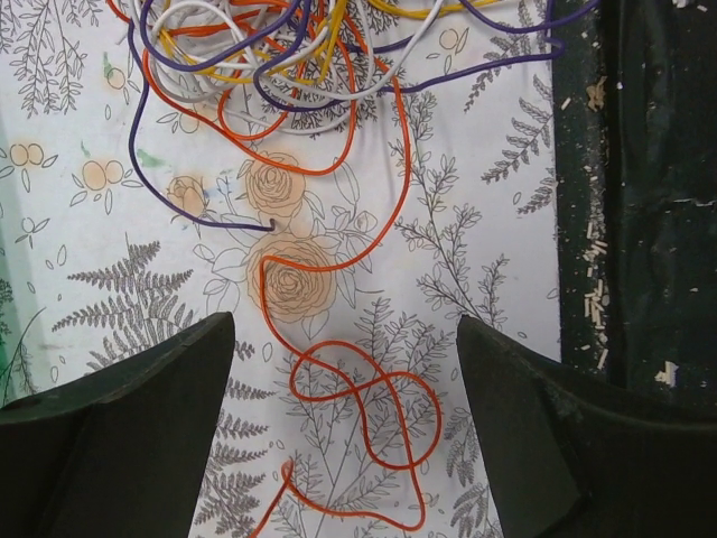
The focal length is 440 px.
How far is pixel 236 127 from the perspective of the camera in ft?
0.60

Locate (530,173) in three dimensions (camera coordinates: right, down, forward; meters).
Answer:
(0.073, -0.040, 0.176)

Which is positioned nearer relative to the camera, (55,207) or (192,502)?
(192,502)

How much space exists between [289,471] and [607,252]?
176mm

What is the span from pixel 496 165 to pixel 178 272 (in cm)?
14.5

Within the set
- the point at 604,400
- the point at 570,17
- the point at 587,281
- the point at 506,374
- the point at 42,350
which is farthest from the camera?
the point at 42,350

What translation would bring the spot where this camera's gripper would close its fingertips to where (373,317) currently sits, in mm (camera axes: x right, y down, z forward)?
(12, 2, 43)

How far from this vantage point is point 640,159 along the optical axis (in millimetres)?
176

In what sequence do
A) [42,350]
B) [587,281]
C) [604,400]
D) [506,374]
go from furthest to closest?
[42,350], [587,281], [506,374], [604,400]

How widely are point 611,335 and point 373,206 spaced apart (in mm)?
120

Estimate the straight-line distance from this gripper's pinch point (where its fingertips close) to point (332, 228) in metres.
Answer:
0.05

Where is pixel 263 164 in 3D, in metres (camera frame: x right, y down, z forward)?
(-0.036, -0.046, 0.186)

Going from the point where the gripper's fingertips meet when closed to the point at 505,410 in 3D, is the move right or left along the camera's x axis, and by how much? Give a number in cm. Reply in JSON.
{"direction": "right", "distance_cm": 3.8}

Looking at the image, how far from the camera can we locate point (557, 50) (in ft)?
0.55

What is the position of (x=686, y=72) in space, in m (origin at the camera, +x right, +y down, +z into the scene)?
(0.131, -0.078, 0.169)

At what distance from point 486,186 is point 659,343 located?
102mm

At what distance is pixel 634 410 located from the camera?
0.237ft

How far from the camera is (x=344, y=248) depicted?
0.19m

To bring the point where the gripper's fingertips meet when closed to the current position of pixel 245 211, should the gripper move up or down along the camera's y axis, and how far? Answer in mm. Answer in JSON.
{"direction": "up", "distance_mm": 45}

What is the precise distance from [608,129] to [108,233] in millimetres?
221

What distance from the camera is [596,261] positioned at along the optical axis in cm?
19.1

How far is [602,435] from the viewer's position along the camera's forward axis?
6.5 centimetres

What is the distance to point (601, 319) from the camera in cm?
19.3

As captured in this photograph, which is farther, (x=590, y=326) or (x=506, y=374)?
(x=590, y=326)

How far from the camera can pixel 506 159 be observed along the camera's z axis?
176 mm

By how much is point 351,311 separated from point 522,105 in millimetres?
109

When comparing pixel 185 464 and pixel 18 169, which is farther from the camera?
pixel 18 169
